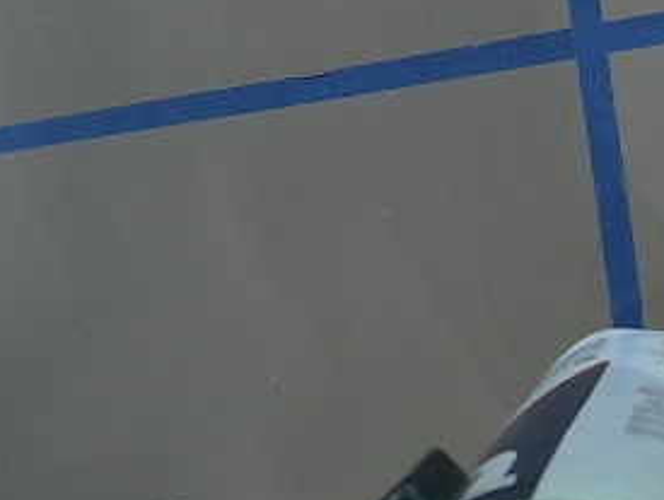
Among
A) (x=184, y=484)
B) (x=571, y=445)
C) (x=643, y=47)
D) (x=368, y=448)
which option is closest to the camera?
(x=571, y=445)

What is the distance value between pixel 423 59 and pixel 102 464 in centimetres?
19.4

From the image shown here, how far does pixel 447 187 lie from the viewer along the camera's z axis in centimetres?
37.1

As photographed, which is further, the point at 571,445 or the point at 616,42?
the point at 616,42

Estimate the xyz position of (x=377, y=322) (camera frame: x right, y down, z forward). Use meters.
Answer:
(0.016, 0.025, 0.384)

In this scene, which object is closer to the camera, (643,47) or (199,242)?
(643,47)

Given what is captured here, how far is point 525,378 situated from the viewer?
369 millimetres

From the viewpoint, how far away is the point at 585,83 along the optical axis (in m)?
0.35

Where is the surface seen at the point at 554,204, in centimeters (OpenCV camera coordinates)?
(7.2, -1.5, 36.0)

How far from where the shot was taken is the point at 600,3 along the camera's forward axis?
0.35m

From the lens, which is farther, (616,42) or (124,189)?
(124,189)

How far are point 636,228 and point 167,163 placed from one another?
0.17 m

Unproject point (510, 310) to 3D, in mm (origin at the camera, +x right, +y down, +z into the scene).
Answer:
(59, 20, 368)

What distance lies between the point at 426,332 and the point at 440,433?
0.04 meters

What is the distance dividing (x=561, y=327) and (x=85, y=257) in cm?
17.7

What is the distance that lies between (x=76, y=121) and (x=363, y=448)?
0.522 feet

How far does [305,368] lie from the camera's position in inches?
15.54

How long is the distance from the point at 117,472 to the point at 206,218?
0.10m

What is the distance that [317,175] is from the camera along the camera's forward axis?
38.6cm

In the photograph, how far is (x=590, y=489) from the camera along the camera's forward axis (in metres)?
0.17

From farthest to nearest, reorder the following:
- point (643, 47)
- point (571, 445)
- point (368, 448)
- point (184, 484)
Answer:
point (184, 484) > point (368, 448) > point (643, 47) > point (571, 445)

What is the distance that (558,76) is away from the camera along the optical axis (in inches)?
13.98

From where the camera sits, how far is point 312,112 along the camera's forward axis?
0.38 metres
